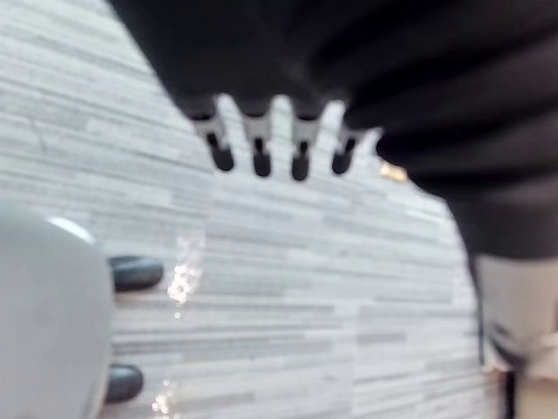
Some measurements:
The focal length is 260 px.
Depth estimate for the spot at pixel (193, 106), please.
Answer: 17.0cm.
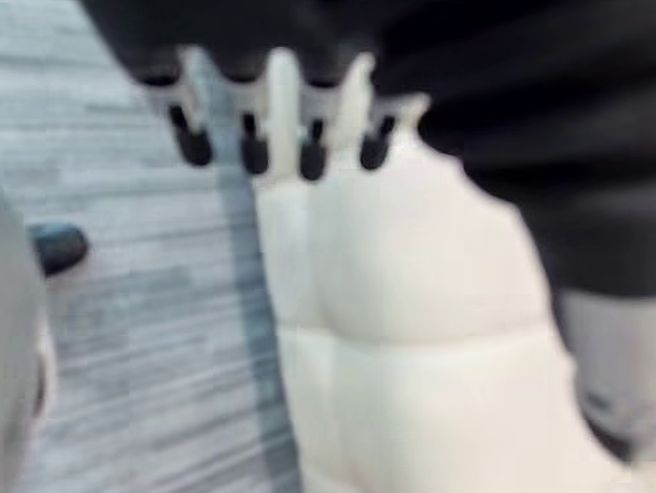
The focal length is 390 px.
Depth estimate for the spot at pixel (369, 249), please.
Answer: 34.9cm.
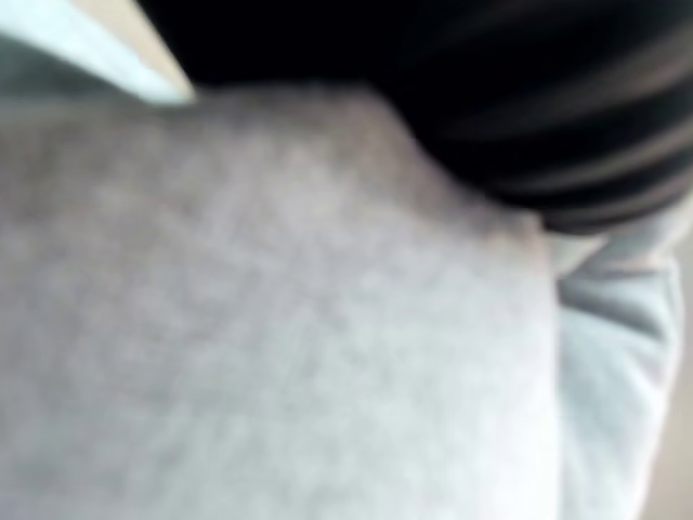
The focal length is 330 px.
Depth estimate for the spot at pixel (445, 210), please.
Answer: 7.6cm.
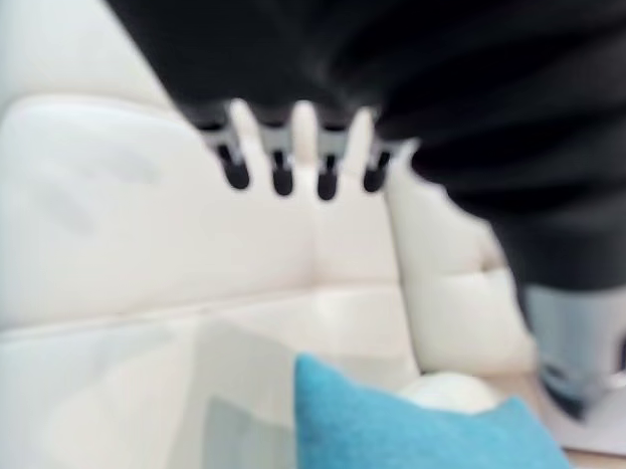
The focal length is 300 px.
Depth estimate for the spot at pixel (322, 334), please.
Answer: 41.0cm.
